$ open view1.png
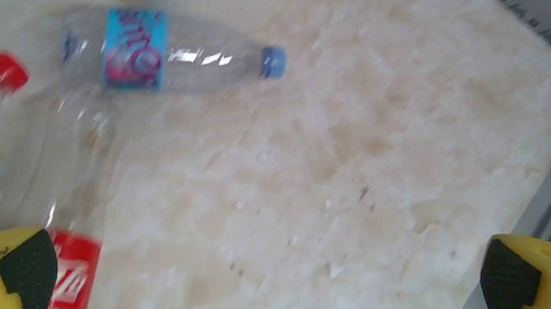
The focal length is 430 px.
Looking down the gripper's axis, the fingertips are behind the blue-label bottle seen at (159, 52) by 10 in.
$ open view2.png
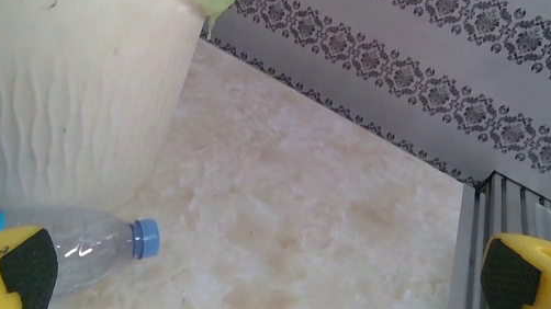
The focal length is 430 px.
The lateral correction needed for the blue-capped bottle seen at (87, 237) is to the left.
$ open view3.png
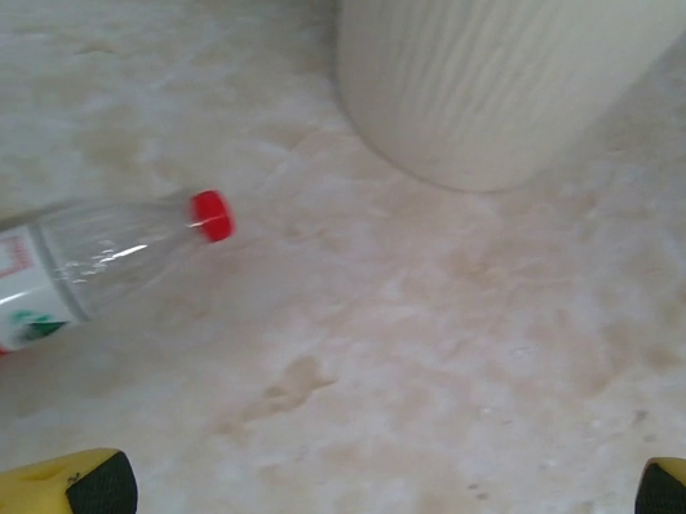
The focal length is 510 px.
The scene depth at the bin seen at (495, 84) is 12 in.
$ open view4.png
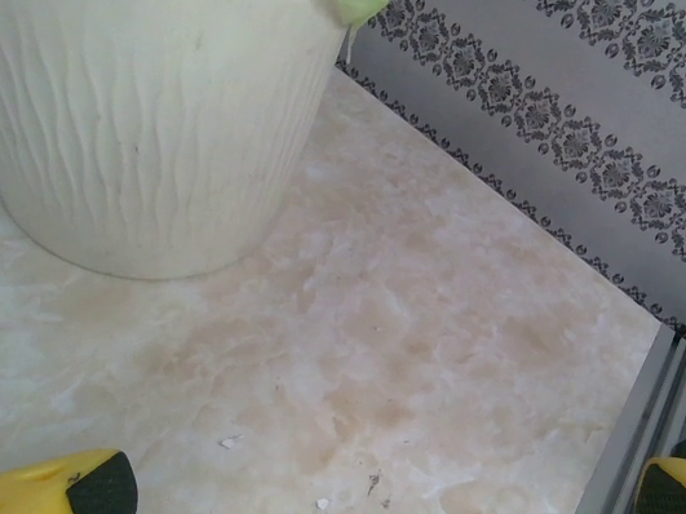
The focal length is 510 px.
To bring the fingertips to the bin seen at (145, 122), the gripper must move 5 in to the left, 1 in up and 8 in forward.
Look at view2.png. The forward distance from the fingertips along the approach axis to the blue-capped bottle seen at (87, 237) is 8 in.
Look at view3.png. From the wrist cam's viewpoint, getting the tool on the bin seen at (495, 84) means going up.
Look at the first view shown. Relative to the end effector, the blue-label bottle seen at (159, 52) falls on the left.
